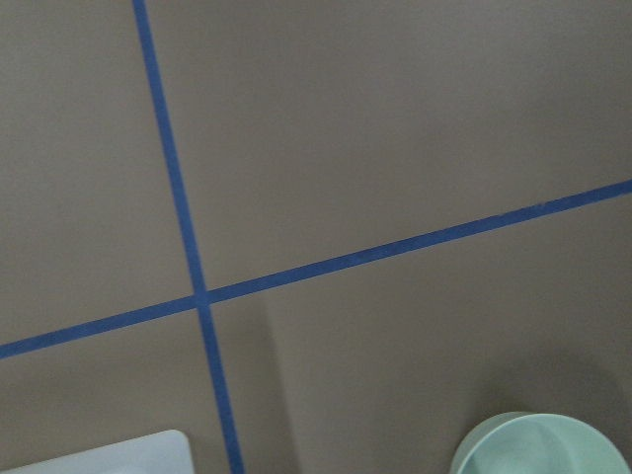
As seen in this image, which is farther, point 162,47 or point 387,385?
point 162,47

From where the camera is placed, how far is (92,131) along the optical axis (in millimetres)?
356

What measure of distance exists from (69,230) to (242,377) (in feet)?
0.565

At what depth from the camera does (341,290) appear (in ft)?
1.131

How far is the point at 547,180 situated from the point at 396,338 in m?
0.167

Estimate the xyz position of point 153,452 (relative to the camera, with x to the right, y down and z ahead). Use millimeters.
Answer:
(-118, 155, 332)

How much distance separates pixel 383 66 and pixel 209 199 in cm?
17.0

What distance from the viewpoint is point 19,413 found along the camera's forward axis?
0.337 m

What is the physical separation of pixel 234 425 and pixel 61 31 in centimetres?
33.4

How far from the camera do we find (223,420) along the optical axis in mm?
337

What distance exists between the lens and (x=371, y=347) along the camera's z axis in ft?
1.119

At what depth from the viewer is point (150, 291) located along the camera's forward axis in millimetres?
345

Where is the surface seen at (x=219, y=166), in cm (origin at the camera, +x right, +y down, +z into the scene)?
(-7.4, -5.6, 35.3)

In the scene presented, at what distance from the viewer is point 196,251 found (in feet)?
1.141

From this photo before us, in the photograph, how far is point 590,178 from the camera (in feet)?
1.149

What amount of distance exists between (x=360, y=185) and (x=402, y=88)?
0.272ft

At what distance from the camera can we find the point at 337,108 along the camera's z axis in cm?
35.6

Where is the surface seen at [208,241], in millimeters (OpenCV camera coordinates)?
(-82, 1, 348)

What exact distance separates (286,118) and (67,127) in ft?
0.559
